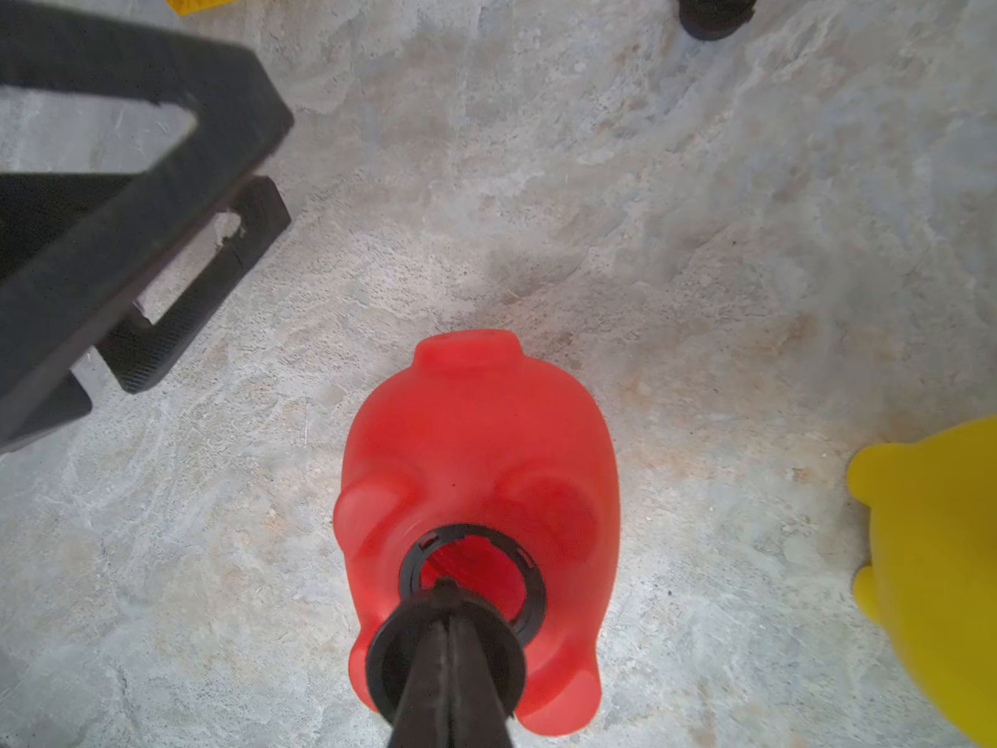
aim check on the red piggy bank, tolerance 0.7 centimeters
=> No.
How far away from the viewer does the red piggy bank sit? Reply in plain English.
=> Roughly 12 centimeters from the viewpoint.
